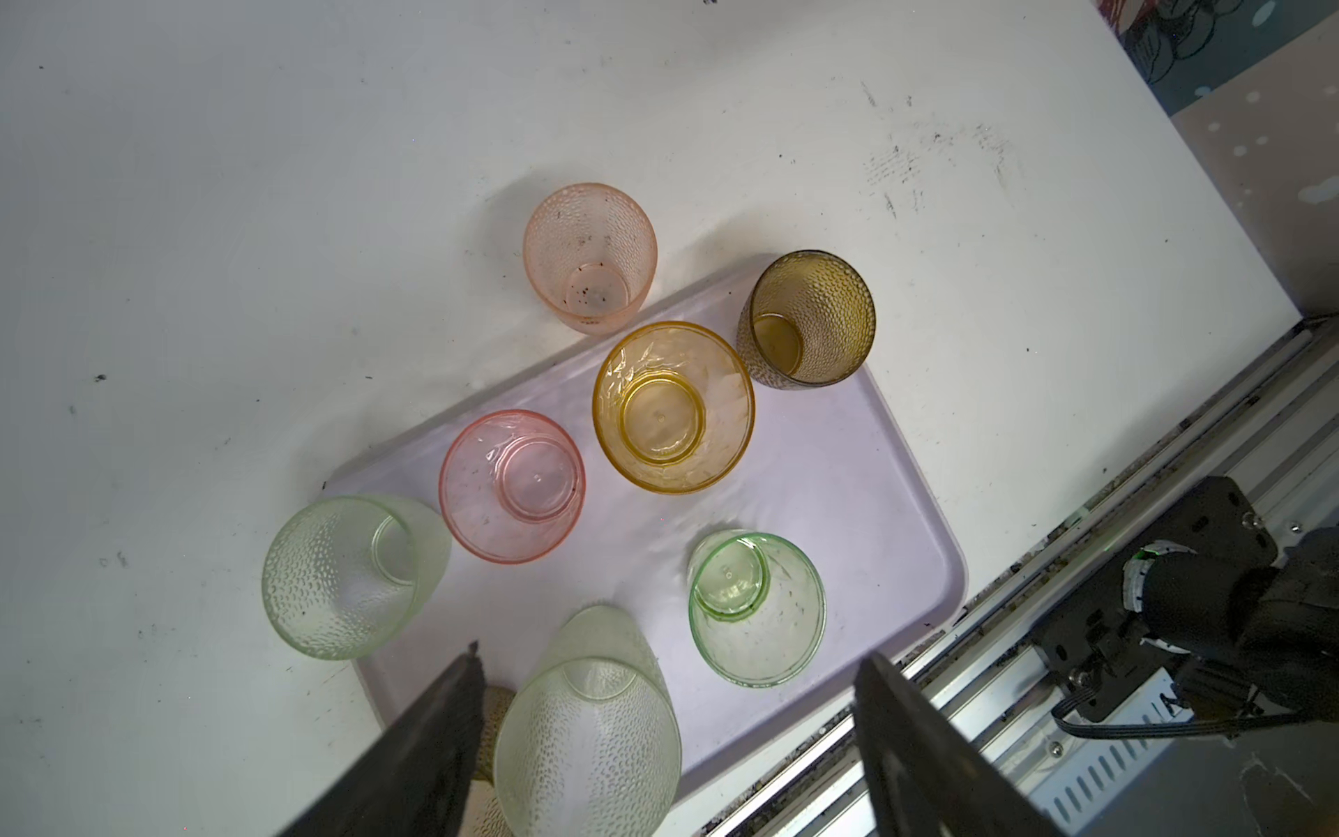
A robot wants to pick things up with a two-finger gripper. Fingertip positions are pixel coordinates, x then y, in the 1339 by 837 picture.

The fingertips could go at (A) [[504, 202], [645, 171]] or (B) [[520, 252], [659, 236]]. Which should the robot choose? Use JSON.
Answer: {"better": "B", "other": "slips"}

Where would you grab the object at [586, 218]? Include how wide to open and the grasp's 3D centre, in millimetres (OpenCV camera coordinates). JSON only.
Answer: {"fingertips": [[524, 292], [664, 270]], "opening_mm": 90, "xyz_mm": [-46, -76, 304]}

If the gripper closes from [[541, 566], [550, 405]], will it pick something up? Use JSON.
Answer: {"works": true}

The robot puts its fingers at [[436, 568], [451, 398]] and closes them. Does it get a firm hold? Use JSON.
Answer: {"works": false, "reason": "slips"}

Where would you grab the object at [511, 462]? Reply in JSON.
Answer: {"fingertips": [[501, 401], [504, 571]]}

